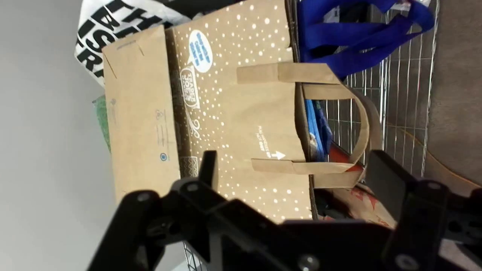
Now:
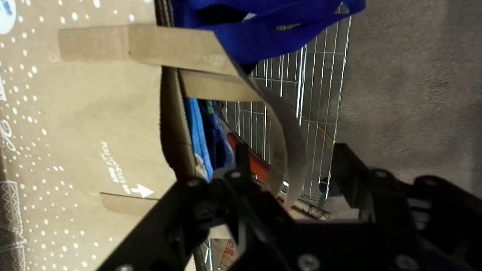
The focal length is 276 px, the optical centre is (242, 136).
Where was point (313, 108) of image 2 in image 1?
[401, 115]
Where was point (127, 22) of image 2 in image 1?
[276, 61]
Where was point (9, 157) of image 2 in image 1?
[194, 142]
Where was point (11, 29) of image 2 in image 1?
[208, 70]
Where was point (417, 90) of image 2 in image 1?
out of view
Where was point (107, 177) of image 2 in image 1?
[257, 148]
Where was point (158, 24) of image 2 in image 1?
[294, 61]
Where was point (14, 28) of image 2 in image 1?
[210, 69]
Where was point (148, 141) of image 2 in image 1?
[285, 124]
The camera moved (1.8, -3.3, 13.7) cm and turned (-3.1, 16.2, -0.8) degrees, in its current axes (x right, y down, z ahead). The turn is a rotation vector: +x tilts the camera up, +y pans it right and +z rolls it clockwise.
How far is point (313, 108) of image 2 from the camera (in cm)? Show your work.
In image 1: (401, 115)
Lens distortion: small
Corrected for the turn = (401, 115) rotated by (3.1, -16.2, 0.8) degrees = (310, 104)
Parallax in y = 104 - 108 = -4 px, too small to triangulate
Depth by eye ≈ 120.8 cm
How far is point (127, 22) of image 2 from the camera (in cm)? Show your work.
In image 1: (276, 61)
Lens distortion: small
Corrected for the turn = (276, 61) rotated by (3.1, -16.2, 0.8) degrees = (198, 44)
Parallax in x = 198 - 127 = 71 px
Pixels from centre = 198 - 242 = -44 px
Depth = (focal length * move right - pixels from centre * move ahead) / parallax = (276 * 1.8 - (-44) * 13.7) / 71 = (496.8 - (-602.8)) / 71 = 1099.6 / 71 = 15.5 cm
